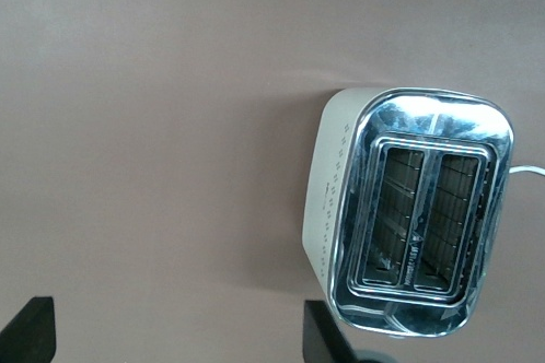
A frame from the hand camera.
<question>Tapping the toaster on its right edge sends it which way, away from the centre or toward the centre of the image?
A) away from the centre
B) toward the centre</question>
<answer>B)</answer>
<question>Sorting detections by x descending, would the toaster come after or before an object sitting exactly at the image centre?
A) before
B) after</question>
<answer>A)</answer>
